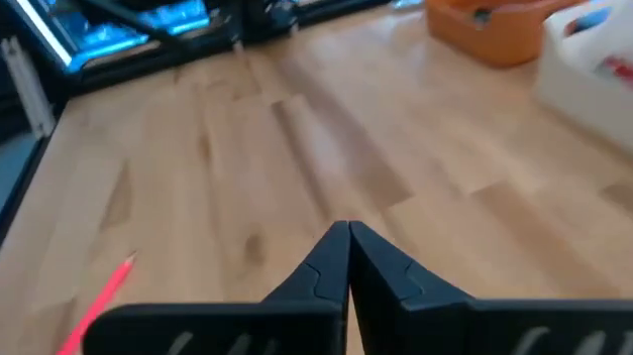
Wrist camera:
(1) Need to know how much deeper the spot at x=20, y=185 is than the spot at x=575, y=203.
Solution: The spot at x=20, y=185 is farther by 0.140m.
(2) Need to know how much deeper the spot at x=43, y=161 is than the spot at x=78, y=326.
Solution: The spot at x=43, y=161 is farther by 0.175m.
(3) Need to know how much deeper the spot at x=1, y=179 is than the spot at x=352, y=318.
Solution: The spot at x=1, y=179 is farther by 0.190m.
